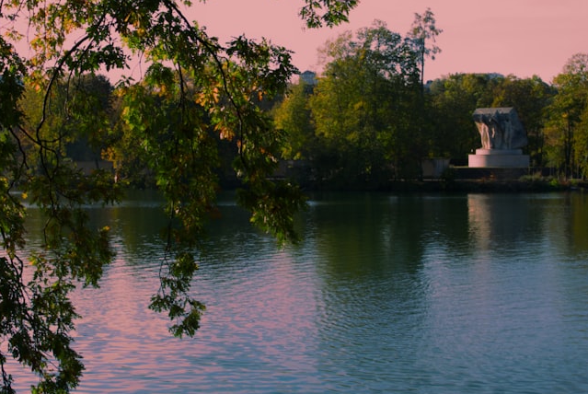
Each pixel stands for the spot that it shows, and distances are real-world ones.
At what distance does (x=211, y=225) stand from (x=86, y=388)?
89.1 ft

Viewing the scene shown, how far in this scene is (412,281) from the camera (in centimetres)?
2449

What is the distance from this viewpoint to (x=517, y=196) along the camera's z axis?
6436 centimetres

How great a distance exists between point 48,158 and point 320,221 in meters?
37.4

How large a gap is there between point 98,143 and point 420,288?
17891 mm

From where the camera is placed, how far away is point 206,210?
6.30m

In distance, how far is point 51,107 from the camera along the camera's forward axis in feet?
21.8

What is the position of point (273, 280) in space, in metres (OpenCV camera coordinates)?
(-0.58, 2.37, 24.61)

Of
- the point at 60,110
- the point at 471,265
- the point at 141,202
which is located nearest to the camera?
the point at 60,110

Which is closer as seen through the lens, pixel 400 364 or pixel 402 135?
pixel 400 364

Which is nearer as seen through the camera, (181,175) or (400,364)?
(181,175)

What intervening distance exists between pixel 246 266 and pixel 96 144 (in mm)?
21127

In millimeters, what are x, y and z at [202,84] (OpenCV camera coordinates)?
(-743, -919, 7052)

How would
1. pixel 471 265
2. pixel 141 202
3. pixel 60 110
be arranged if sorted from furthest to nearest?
pixel 141 202, pixel 471 265, pixel 60 110

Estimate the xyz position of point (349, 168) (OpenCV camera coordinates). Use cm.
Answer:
(465, -237, 7329)

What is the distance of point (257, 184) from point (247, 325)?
12.5 metres

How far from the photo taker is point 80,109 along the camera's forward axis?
651cm

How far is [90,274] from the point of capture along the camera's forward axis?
642 centimetres

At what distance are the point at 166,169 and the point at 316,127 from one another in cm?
7315

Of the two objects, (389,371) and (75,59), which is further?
(389,371)

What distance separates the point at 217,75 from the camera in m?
7.04

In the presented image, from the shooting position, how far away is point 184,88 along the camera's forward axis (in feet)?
21.4

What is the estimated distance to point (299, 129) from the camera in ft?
258
